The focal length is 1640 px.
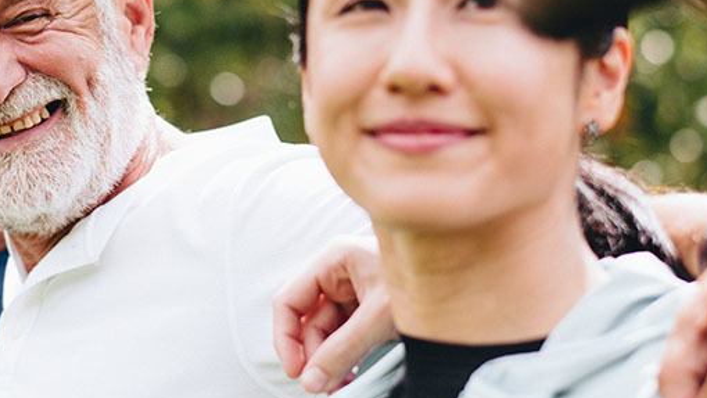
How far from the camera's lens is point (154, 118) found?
267 cm

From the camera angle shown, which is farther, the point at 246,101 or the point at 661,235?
the point at 246,101

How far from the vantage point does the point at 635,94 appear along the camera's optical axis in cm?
759

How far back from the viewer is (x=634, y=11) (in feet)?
4.05

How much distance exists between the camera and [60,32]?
98.4 inches

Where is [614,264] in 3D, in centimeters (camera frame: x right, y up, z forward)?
(28, -7, 181)

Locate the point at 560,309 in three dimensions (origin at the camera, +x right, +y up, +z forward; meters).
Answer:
(0.21, -0.11, 1.71)

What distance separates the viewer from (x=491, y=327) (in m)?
1.71

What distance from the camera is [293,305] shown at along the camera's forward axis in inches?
80.8

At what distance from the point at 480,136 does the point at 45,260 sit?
1.02 m

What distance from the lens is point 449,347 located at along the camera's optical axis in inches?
67.7

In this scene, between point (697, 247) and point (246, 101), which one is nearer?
point (697, 247)

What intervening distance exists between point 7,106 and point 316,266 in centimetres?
69

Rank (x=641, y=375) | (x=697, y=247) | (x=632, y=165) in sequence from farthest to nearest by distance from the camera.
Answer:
(x=632, y=165), (x=697, y=247), (x=641, y=375)

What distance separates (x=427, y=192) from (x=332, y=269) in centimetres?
44

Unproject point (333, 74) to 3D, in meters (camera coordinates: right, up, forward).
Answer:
(-0.02, 0.13, 1.69)

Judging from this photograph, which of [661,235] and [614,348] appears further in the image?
[661,235]

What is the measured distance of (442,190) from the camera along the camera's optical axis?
1623 millimetres

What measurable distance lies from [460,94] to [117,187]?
3.35 feet

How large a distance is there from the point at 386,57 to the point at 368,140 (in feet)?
0.28

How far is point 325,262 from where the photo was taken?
2052mm

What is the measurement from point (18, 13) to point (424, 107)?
1.04 m

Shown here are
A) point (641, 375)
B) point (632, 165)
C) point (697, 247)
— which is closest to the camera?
point (641, 375)
